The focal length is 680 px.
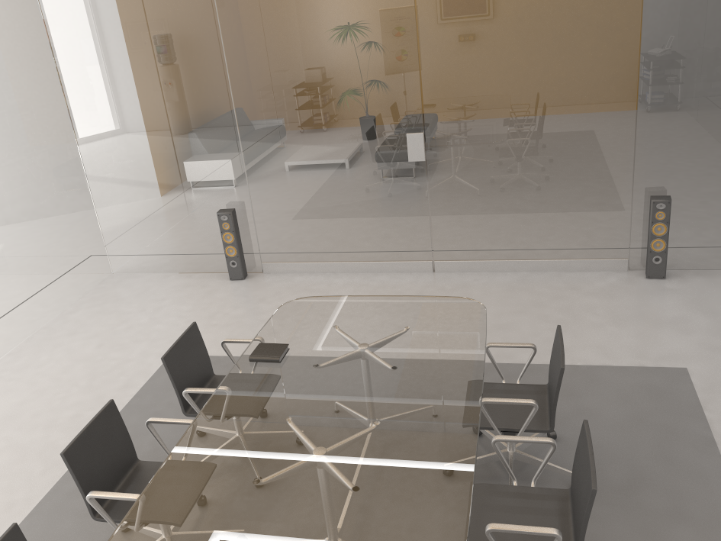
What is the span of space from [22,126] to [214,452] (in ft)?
13.9

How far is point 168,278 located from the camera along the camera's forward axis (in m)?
6.91

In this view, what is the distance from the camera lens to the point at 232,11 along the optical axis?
5751mm

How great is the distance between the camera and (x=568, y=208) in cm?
582

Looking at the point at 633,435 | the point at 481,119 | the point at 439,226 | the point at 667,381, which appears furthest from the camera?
the point at 439,226

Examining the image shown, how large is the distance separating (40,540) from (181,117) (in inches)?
153

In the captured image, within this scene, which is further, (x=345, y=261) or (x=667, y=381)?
(x=345, y=261)

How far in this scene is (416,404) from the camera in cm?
322

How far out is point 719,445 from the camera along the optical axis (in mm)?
3792

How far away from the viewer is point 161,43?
237 inches

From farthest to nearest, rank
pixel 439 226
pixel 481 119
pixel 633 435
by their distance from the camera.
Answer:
pixel 439 226, pixel 481 119, pixel 633 435

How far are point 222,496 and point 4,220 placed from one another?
4.05m

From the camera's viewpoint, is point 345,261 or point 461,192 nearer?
point 461,192

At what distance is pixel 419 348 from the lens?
3.69 metres

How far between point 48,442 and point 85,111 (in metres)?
3.35

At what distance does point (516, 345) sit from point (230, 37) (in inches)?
149

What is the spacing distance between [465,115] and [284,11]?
5.76 feet

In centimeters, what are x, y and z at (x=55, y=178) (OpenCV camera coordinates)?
(-286, -86, 634)

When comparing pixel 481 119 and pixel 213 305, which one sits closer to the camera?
pixel 481 119

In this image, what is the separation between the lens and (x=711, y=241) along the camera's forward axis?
5.68 meters

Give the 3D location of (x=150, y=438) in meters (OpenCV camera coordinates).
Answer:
(-1.36, 1.09, 4.42)

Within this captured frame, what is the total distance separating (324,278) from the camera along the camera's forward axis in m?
6.47

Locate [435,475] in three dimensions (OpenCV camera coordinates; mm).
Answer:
(304, 834, 2759)
